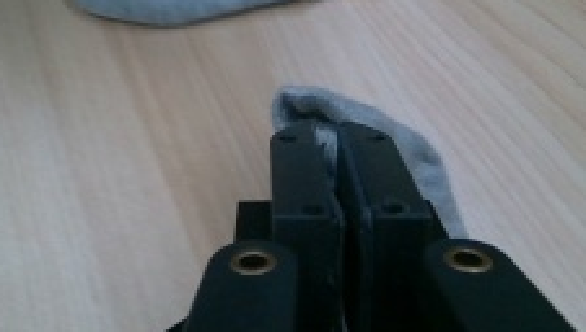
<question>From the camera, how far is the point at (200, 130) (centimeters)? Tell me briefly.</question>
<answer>Measured from the camera, the point at (200, 130) is 19.2cm away.</answer>
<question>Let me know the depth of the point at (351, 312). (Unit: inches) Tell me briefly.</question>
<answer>The point at (351, 312) is at a depth of 3.2in.</answer>
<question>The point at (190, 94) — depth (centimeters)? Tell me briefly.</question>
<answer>The point at (190, 94) is at a depth of 19.9cm.</answer>
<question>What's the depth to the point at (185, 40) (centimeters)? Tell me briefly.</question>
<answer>The point at (185, 40) sits 21.1cm from the camera.</answer>
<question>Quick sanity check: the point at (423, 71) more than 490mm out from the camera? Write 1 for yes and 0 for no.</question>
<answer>0</answer>
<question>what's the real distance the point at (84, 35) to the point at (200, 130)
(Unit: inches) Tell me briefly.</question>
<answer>The estimated distance from the point at (200, 130) to the point at (84, 35) is 2.5in.</answer>
